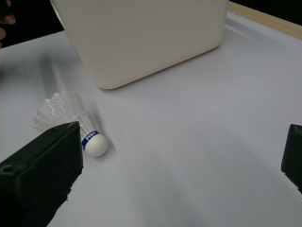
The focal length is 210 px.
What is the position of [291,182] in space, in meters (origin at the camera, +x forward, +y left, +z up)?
(0.186, -0.133, -0.066)

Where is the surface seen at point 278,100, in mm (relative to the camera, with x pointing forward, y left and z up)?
(260, -168, 17)

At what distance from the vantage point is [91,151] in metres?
0.22

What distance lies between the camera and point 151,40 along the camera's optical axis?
0.932 feet

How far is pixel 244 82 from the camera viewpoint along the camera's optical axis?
29.3 centimetres

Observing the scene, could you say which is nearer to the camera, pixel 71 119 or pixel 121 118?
pixel 71 119

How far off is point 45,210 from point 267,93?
0.949 ft

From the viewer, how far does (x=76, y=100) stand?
0.803 feet

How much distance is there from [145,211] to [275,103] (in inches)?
8.13

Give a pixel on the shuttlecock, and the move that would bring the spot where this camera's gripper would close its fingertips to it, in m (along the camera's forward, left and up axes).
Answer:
(73, 110), offset (0.123, 0.101, 0.010)

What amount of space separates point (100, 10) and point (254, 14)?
377mm

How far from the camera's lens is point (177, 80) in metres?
0.32

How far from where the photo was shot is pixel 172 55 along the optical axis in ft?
1.04

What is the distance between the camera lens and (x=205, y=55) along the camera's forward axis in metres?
0.35

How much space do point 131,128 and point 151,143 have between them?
3.6 centimetres

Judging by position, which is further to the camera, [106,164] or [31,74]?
[31,74]

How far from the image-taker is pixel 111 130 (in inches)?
10.43

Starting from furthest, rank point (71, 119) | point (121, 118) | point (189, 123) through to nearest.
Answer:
point (121, 118), point (189, 123), point (71, 119)
